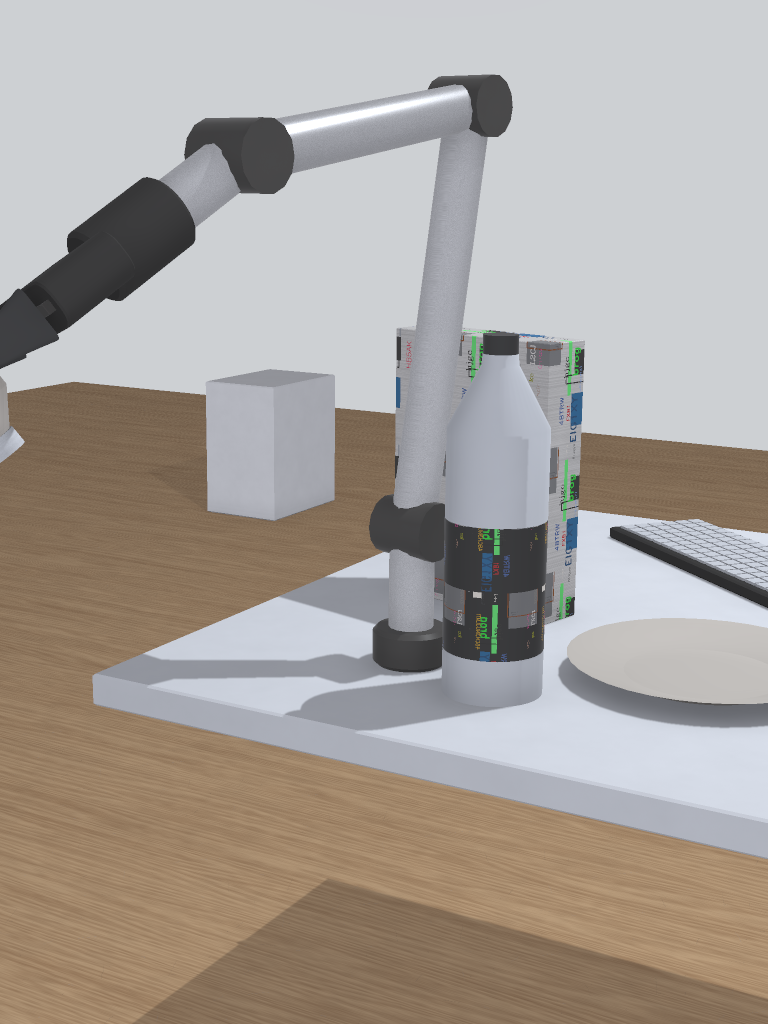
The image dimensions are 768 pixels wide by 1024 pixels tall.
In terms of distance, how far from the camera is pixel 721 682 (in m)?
1.351

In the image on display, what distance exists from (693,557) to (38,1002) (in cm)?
105.1

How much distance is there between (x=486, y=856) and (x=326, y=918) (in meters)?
0.330

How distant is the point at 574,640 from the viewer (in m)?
1.417

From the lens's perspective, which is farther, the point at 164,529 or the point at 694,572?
the point at 164,529

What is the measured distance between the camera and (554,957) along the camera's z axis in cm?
216.0

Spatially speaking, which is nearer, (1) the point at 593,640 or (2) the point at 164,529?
(1) the point at 593,640

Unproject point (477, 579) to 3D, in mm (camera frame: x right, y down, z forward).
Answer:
(78, 56, 1274)

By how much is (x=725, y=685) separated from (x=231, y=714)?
1.419ft

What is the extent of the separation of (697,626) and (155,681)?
1.712 feet

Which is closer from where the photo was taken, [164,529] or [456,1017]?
[456,1017]

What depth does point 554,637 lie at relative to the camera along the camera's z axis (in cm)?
148.9

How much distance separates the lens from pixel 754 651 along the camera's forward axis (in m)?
1.428

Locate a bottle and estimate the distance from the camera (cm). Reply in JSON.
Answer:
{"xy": [496, 535], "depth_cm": 126.2}

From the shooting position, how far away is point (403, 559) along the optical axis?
1.371 m

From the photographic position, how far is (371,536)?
1.384 metres

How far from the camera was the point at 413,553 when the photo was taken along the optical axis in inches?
53.59

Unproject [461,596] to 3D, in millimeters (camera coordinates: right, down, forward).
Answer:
(65, 71, 1285)
